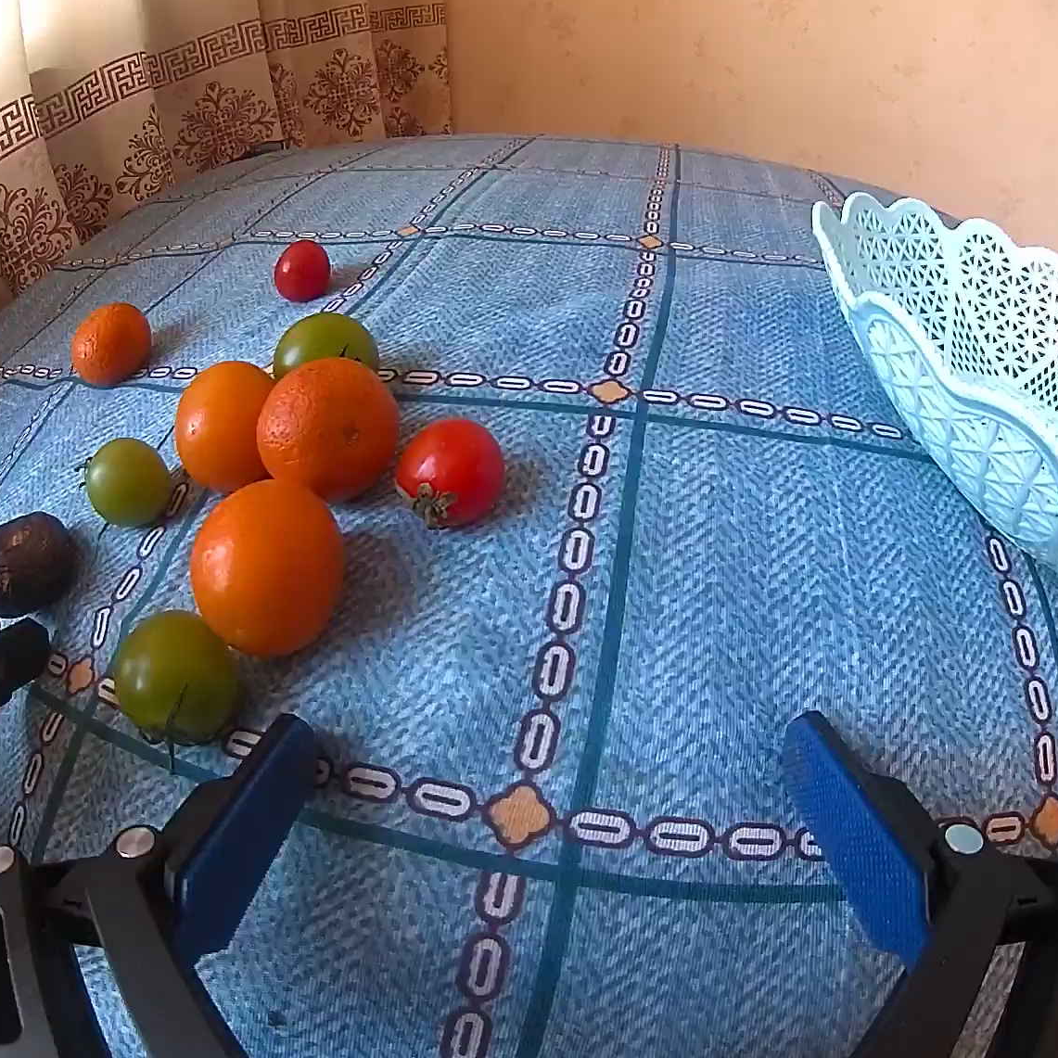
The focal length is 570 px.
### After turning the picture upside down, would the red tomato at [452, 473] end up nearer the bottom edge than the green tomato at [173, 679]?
yes

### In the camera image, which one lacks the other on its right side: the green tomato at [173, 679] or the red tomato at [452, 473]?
the red tomato

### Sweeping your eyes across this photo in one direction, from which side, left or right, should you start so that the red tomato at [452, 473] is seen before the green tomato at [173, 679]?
right

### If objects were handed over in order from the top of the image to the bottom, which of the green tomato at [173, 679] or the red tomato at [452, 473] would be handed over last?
the green tomato

